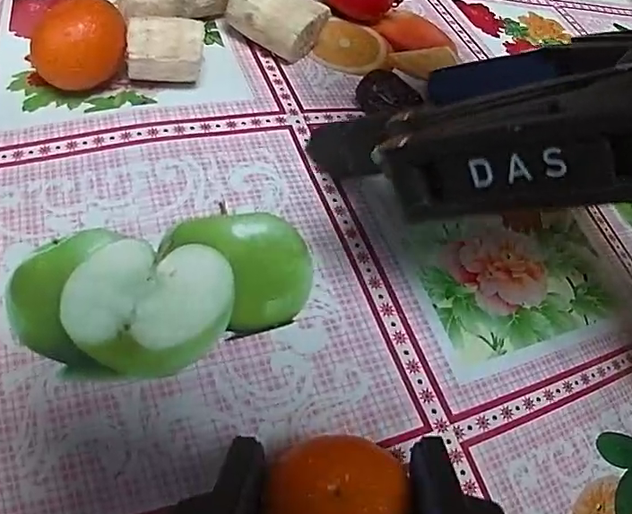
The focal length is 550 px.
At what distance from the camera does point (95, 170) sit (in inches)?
6.43

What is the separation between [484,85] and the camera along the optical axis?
0.670ft

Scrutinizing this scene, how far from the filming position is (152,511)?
0.111m

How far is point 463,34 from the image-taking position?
0.915ft

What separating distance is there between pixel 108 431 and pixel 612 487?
0.145 meters

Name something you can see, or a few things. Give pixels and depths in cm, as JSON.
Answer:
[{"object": "small round orange mandarin", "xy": [336, 509], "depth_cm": 9.8}, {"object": "fruit-printed plastic tablecloth", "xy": [127, 140], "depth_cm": 17.3}]

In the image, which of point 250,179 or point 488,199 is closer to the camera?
point 488,199

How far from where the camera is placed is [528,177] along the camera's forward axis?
4.12 inches

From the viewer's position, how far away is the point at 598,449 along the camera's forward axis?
147mm

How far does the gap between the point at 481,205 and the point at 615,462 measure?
0.101m

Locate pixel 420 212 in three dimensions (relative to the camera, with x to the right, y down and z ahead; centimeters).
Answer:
(2.3, -1.0, 11.9)

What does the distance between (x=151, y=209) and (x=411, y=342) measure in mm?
86

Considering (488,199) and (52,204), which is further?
(52,204)

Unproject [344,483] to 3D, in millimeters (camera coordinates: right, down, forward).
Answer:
(5, 44, 101)

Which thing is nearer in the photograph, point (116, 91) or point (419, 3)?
point (116, 91)

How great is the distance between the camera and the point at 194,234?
0.519 ft

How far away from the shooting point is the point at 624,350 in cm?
17.6

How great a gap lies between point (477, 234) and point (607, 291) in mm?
59
